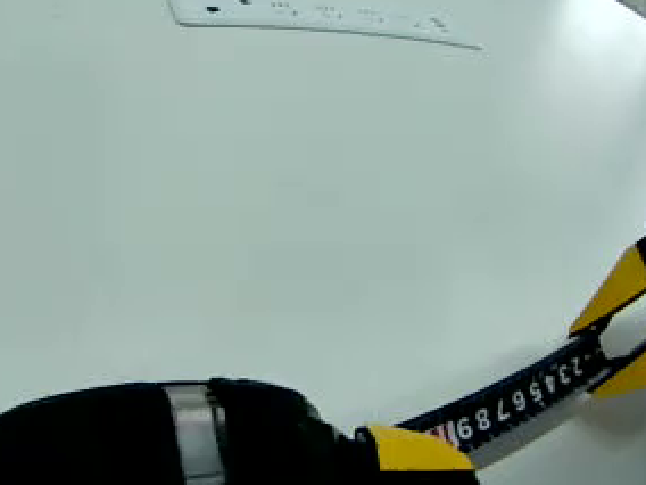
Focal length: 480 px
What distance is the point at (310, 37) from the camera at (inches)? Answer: I'd estimate 13.8 inches.
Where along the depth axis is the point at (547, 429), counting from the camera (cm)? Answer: Looks like 19.4 centimeters.
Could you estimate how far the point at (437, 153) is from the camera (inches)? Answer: Approximately 11.6 inches.
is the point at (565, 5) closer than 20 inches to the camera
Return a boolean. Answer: False
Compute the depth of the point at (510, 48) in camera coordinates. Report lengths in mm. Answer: Around 478 millimeters.
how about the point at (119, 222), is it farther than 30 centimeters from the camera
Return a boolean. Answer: False
